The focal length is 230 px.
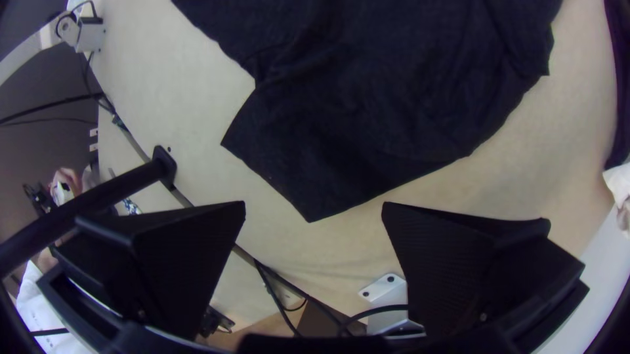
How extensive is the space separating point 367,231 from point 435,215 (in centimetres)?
14.5

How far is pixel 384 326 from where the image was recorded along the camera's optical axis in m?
0.19

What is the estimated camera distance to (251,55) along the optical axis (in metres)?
0.18

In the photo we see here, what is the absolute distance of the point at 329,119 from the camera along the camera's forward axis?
0.561ft

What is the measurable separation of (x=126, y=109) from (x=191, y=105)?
0.550 feet

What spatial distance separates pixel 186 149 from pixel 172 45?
0.413ft

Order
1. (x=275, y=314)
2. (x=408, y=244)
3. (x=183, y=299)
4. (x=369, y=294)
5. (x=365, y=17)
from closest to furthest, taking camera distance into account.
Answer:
(x=183, y=299)
(x=408, y=244)
(x=365, y=17)
(x=369, y=294)
(x=275, y=314)

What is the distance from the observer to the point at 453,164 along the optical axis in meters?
0.16

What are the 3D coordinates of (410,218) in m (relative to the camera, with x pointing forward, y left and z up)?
(0.081, -0.038, -0.027)

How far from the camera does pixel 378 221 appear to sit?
0.640ft

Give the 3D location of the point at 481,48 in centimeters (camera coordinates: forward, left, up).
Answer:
(12.5, -12.8, 7.9)

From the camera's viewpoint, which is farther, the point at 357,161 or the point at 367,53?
the point at 357,161

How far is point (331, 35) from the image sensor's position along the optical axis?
0.16 m

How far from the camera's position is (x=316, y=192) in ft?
0.57

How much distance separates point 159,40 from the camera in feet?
0.68

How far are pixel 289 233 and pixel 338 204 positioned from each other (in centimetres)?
8.3

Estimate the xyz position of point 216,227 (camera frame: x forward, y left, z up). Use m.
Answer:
(0.078, 0.038, -0.030)

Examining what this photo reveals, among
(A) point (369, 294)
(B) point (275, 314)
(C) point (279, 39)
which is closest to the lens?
(C) point (279, 39)

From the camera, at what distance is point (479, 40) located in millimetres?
124

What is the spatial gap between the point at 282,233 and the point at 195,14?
253mm

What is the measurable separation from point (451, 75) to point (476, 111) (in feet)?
0.11

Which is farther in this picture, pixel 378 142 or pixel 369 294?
pixel 369 294

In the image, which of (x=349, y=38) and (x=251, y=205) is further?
(x=251, y=205)
